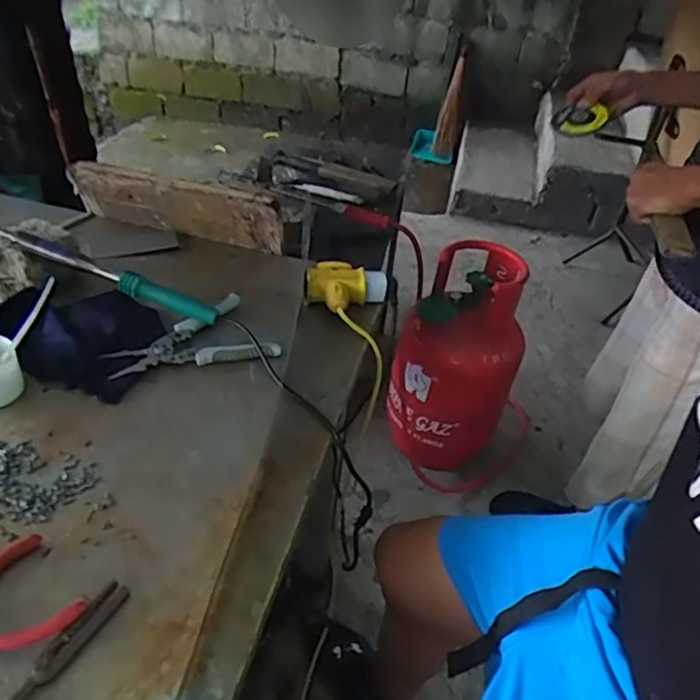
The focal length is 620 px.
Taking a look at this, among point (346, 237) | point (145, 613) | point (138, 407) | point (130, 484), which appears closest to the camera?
point (145, 613)

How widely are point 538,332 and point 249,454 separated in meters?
1.839

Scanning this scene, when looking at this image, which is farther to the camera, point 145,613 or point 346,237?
point 346,237

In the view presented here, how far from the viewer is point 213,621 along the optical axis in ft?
1.660

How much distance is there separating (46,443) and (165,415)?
0.390 ft

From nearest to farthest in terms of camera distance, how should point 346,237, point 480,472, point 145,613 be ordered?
point 145,613, point 346,237, point 480,472

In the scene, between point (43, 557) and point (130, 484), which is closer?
point (43, 557)

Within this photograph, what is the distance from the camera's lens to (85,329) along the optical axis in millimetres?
738

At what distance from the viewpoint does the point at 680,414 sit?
3.055 ft

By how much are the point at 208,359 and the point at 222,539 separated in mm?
242

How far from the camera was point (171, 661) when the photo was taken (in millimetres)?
480

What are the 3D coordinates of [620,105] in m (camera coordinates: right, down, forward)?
(0.487, -0.440, 1.122)

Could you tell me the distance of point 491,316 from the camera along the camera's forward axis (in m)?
1.396

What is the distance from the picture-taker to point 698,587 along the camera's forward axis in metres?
0.292

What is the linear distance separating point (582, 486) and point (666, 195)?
20.27 inches

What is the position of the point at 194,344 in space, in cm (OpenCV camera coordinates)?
(-18.8, -0.7, 75.6)

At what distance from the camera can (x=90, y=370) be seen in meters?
0.708

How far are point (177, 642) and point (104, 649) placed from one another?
54 millimetres

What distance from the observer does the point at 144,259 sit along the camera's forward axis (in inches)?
36.03

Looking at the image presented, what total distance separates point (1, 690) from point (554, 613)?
0.422 m

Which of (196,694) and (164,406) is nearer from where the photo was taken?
(196,694)

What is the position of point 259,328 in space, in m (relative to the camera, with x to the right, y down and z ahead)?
(-0.116, -0.028, 0.793)

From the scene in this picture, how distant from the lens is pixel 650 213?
2.757 feet
